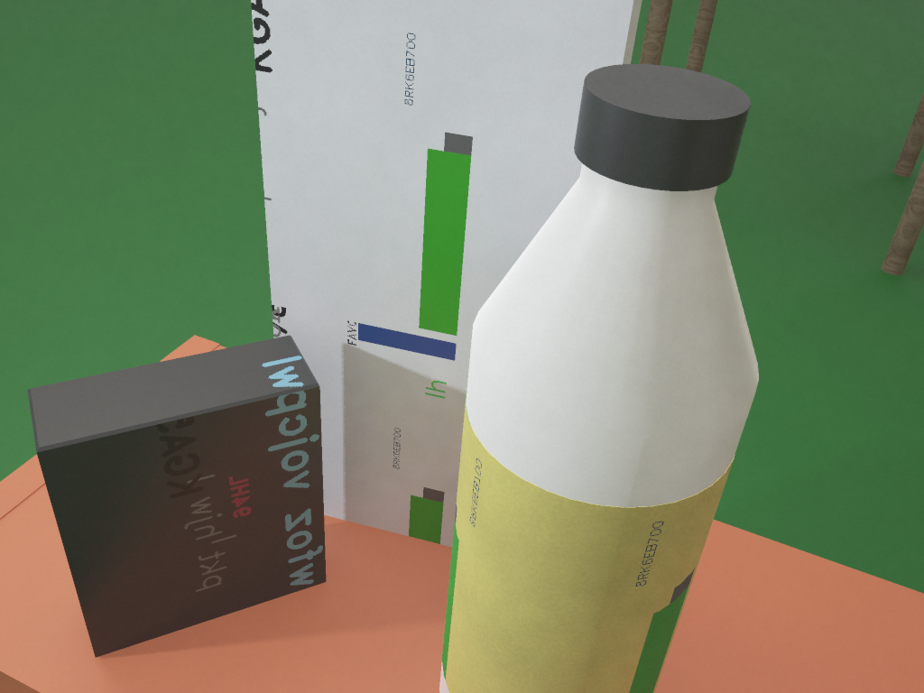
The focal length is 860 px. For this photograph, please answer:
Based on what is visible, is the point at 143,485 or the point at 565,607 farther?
the point at 143,485

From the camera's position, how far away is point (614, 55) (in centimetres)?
20.0

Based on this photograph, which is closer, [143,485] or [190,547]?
[143,485]

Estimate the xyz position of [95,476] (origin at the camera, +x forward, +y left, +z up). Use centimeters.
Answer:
(22.5, 9.6, -3.4)

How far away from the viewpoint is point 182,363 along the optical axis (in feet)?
0.806

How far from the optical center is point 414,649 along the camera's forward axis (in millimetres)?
272

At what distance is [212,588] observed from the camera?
26.8 centimetres

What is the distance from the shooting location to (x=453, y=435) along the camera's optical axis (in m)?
0.277

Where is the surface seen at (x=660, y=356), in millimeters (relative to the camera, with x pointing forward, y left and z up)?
(162, -37, -2)

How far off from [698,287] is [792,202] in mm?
1276

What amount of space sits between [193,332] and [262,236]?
0.746 ft

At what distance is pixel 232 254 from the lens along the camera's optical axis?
1.084 m

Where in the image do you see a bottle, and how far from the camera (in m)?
(603, 402), 0.163 m

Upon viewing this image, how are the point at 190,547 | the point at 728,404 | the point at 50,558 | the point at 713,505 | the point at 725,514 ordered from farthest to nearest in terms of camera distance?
the point at 725,514, the point at 50,558, the point at 190,547, the point at 713,505, the point at 728,404

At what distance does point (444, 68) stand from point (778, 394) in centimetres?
79.7

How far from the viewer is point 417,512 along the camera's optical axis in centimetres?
30.2

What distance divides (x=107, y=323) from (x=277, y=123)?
31.00 inches

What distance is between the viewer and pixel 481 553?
20.2 cm
